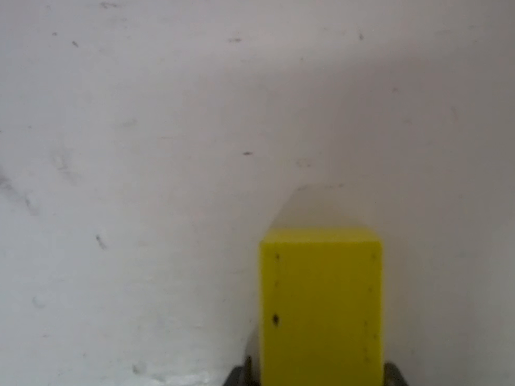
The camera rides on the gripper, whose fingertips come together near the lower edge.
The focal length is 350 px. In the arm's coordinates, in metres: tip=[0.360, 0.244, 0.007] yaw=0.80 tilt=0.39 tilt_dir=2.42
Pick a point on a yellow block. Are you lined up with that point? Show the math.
Yellow block: at (323, 368)
Spot straight below the gripper: (307, 385)
Gap right in the image ≈ 0.003 m
Gap up in the image ≈ 0.017 m
Image right, in the arm's axes = (cos(yaw), sin(yaw)) = (cos(0.80), sin(0.80)) = (0.697, 0.717)
Image up, in the arm's axes = (-sin(yaw), cos(yaw)) = (-0.717, 0.697)
Move = gap right * image right + gap up * image up = 0.003 * (0.697, 0.717) + 0.017 * (-0.717, 0.697) = (-0.010, 0.014) m
New position = tip + move = (0.360, 0.244) + (-0.010, 0.014) = (0.350, 0.258) m
Distance to move = sqrt((-0.010)^2 + 0.014^2) = 0.017 m
Lined up (within 0.02 m)? 0.017 < 0.02, so yes
